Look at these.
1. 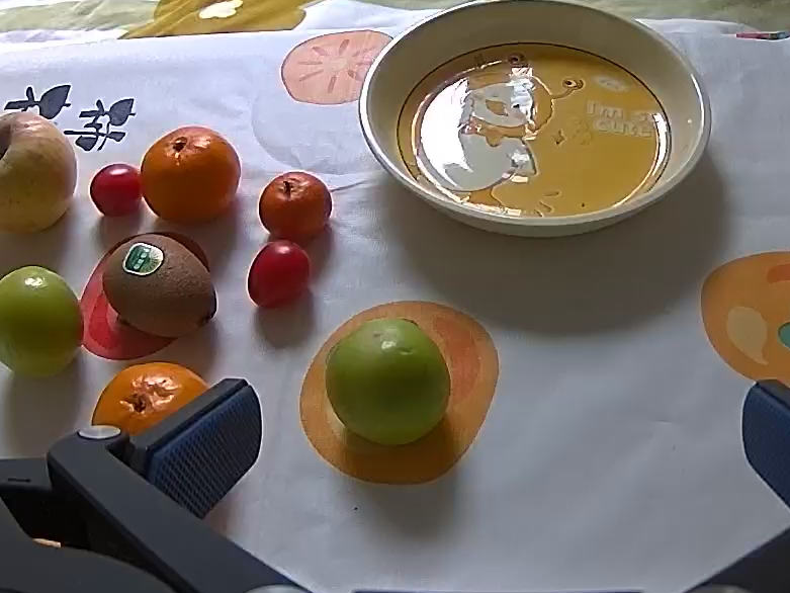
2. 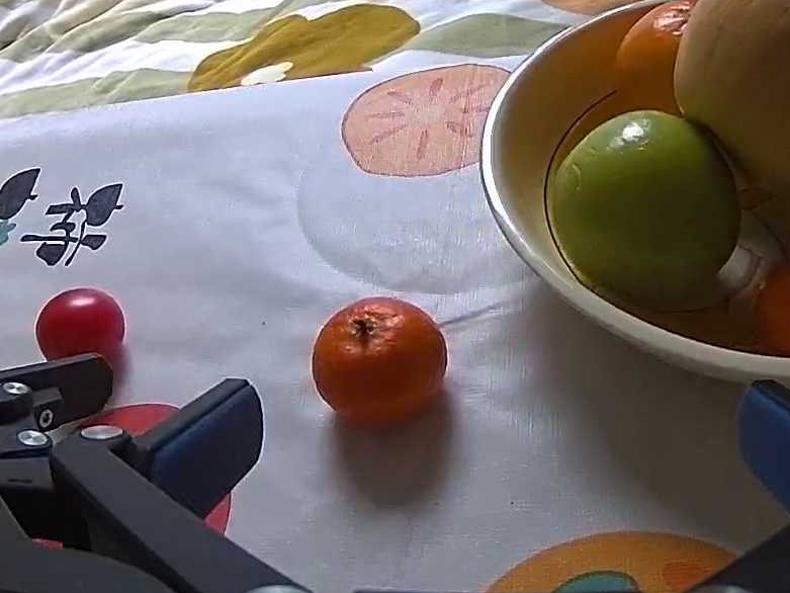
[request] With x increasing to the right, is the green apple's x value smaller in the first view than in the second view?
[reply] yes
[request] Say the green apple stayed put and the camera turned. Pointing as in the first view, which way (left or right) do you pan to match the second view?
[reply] left
